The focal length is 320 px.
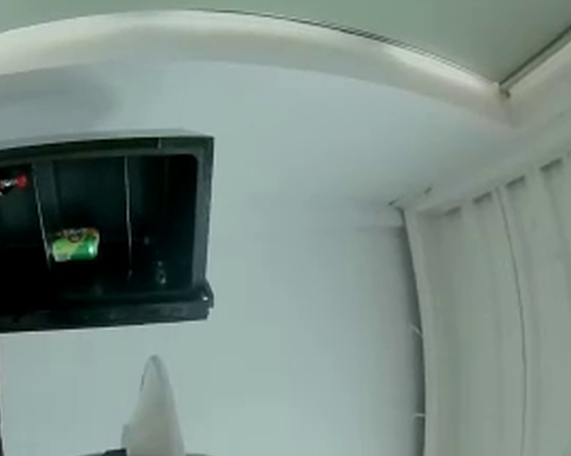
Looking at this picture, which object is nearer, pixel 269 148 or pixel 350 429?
pixel 269 148

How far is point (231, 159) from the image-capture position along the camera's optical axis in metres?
1.399

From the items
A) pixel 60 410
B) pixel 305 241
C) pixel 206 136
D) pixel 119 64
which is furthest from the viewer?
pixel 305 241

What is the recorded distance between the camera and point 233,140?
4.169 ft

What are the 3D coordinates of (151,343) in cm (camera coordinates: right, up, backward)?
(-66.1, -58.9, -146.9)

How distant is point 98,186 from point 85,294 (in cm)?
35.3

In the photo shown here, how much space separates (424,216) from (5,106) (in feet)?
7.815

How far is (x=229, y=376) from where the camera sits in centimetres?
158.1

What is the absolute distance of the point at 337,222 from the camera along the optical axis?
2.147 metres

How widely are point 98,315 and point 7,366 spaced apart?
4.016 feet

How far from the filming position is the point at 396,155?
64.82 inches

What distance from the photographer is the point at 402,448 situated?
1.935 meters

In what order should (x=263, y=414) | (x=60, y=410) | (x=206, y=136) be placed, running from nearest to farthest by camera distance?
(x=206, y=136)
(x=60, y=410)
(x=263, y=414)

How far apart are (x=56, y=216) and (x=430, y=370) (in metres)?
2.256

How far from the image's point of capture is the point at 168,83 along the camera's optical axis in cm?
90.9

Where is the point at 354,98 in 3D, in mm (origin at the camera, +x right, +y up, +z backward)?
(252, 447, -1186)

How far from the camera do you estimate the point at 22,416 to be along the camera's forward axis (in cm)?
105.4

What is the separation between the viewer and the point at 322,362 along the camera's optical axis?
71.99 inches

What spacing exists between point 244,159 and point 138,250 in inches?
29.51

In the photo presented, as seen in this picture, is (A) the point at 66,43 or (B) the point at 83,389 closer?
(A) the point at 66,43

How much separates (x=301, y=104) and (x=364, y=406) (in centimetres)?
170.1

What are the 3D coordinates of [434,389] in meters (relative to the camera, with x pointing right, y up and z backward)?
(1.018, -0.955, -1.985)

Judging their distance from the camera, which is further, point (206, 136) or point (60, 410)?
point (60, 410)
